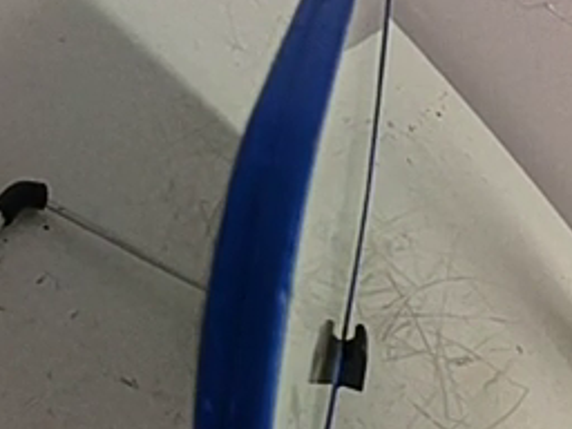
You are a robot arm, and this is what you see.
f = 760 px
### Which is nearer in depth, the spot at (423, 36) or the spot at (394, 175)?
The spot at (394, 175)

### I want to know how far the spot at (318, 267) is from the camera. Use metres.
0.392 m

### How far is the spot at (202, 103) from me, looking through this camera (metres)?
0.410 m

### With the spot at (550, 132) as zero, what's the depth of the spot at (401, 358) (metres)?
-0.284 m

